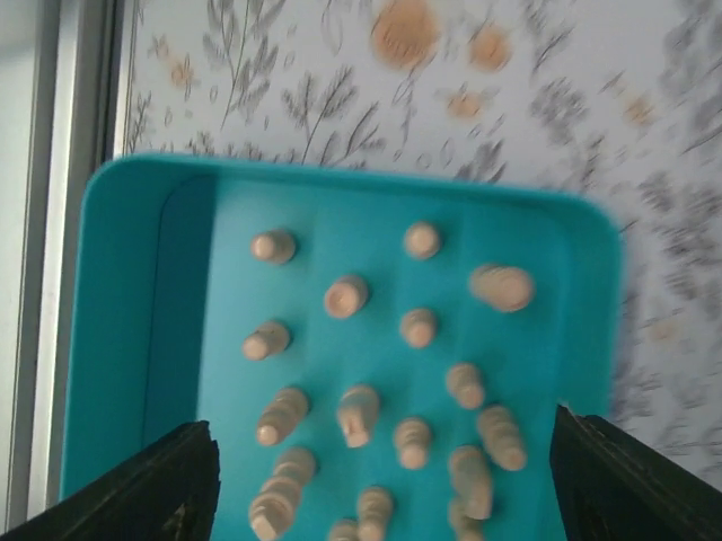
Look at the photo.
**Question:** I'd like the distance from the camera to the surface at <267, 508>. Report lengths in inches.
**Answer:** 6.7 inches

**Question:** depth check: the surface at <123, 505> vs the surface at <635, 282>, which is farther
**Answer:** the surface at <635, 282>

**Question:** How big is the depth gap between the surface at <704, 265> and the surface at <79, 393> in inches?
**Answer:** 1.2 inches

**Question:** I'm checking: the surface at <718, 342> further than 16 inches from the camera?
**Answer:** nope

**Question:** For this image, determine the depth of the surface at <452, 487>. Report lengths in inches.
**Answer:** 8.4 inches

